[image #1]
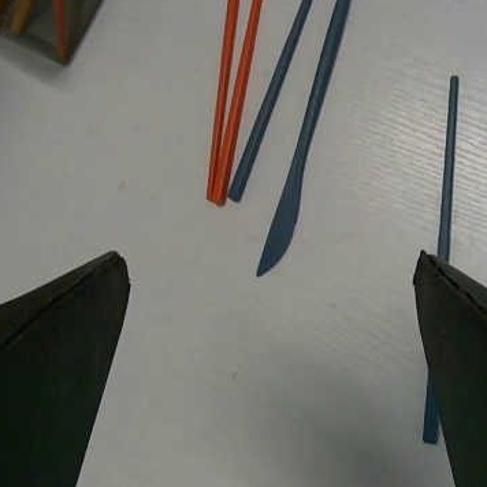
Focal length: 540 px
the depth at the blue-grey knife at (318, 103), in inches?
12.2 inches.
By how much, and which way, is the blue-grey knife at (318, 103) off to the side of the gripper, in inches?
0.8 inches to the right.
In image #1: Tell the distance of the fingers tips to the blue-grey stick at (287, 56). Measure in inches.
7.9 inches.
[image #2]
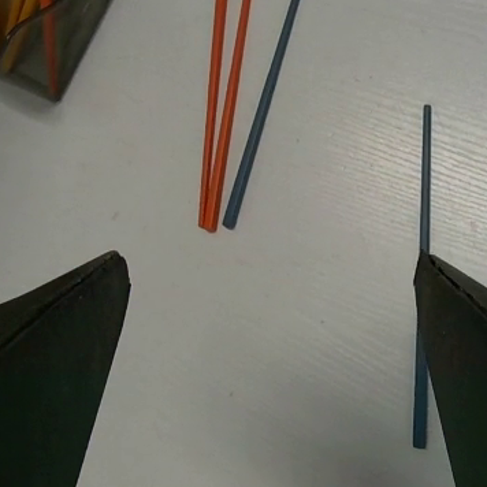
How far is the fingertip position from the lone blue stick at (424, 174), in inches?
7.0 inches.
